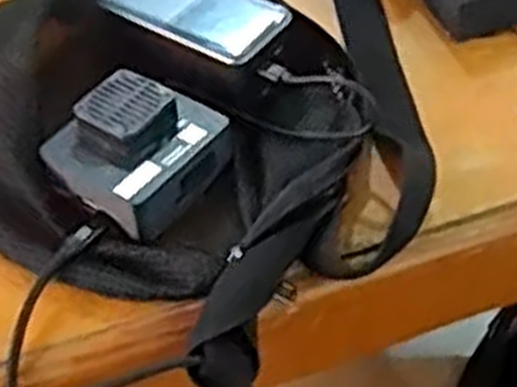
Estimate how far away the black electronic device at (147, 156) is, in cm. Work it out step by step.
Opposite edges: (183, 94), (90, 209)
Real size ≈ 7.8 cm
Apparent size = sqrt((183 - 90)^2 + (209 - 94)^2) = 148 px
Focal length ≈ 980 px
Depth = focal length * real size / apparent size = 980 * 7.8 / 148 = 51.6 cm
